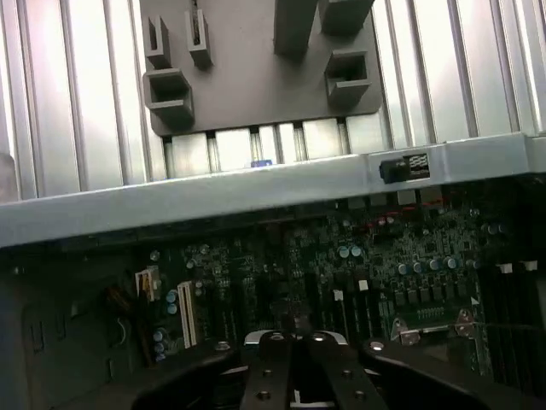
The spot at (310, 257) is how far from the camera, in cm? 28.0cm
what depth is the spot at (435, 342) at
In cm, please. 27.4cm
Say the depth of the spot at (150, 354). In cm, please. 26.7cm
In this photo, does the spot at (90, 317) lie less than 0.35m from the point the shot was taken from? yes
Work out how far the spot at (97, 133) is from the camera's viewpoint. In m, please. 0.304m
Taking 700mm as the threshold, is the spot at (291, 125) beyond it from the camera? no
